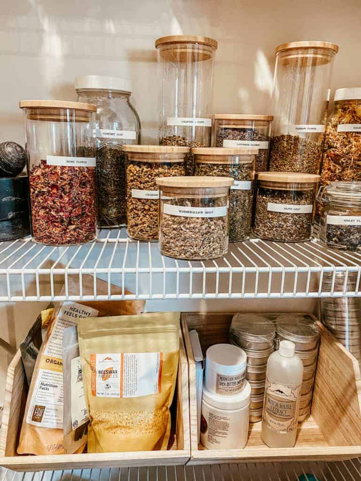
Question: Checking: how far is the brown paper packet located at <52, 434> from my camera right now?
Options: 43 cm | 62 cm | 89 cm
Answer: 89 cm

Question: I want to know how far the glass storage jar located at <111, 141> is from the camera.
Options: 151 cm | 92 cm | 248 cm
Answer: 92 cm

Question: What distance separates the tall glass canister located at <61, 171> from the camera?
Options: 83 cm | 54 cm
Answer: 83 cm

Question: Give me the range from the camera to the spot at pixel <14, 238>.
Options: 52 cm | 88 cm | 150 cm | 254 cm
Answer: 88 cm

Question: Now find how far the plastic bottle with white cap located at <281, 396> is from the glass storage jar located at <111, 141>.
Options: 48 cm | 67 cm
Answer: 48 cm

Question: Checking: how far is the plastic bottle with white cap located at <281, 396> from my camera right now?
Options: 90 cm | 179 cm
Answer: 90 cm

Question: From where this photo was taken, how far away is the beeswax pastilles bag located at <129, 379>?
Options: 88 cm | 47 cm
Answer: 88 cm

